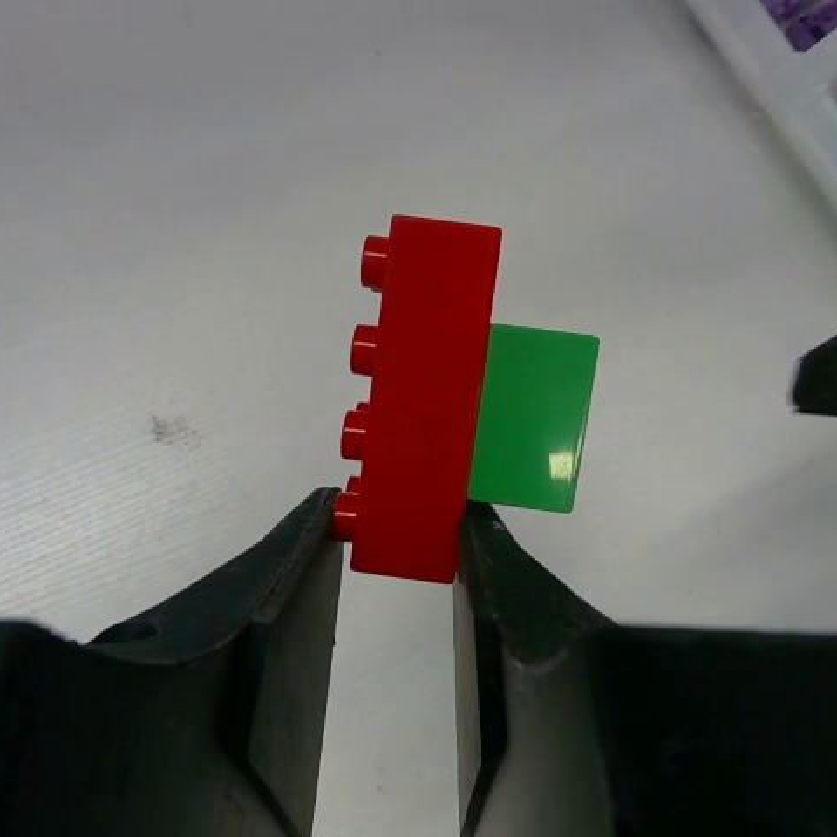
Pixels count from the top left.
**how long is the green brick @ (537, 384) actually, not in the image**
1.2 inches

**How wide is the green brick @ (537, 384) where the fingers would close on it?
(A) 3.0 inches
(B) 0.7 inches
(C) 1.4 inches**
B

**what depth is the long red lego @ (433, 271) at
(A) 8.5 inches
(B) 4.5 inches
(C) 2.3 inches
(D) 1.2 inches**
B

